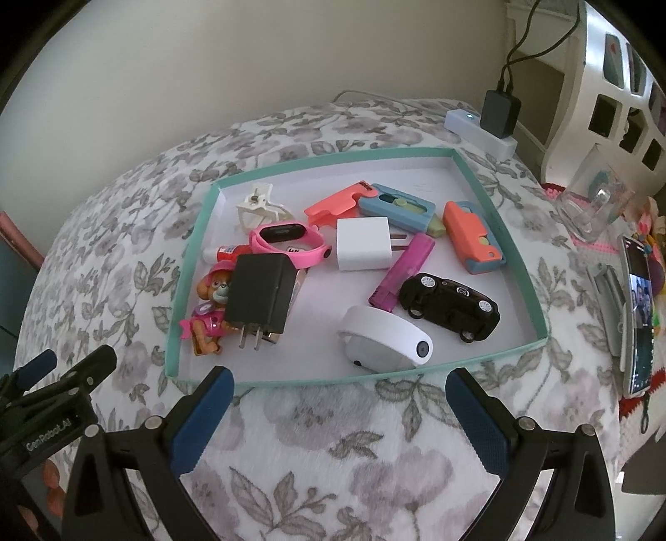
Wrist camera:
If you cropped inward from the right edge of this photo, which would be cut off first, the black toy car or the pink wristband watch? The black toy car.
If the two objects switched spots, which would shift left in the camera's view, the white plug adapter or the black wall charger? The white plug adapter.
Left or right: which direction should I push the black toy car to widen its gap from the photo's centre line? Right.
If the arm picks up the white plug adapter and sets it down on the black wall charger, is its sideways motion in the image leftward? Yes.
